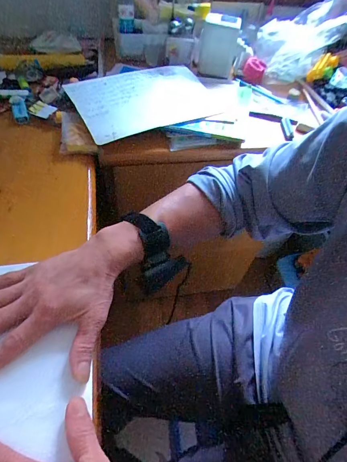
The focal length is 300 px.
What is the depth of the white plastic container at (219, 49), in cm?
68.1
